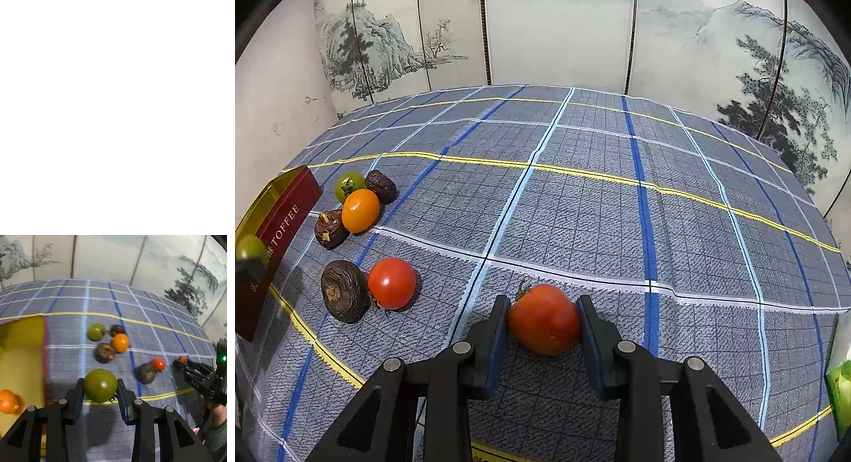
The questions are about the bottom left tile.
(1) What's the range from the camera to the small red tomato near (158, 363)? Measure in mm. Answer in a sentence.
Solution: The camera sees the small red tomato near (158, 363) at a depth of 194 mm.
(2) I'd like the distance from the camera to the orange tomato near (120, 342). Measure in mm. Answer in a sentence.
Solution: The z-distance from the camera to the orange tomato near (120, 342) is 203 mm.
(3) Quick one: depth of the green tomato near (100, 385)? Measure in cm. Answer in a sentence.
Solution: From the lens, the green tomato near (100, 385) is about 9.7 cm away.
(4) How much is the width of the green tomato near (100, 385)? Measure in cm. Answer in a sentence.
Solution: Width-wise, the green tomato near (100, 385) comes in at 3.4 cm.
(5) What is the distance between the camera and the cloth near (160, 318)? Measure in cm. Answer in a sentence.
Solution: The cloth near (160, 318) has a depth from the camera of 34.6 cm.
